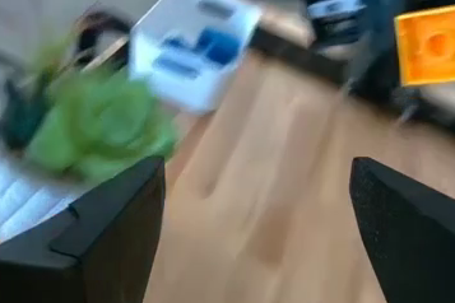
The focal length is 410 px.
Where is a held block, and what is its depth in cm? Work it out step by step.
Location: (440, 43)
Endpoints: (437, 8), (444, 81)
Size in pixels = √((444 - 437)² + (81 - 8)²) = 73 px
Physical size ≈ 3.7 cm
Distance = focal length × physical size / size in pixels = 410 × 3.7 / 73 = 20.8 cm
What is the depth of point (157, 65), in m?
0.521
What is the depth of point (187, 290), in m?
0.367
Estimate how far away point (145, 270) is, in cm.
9.0
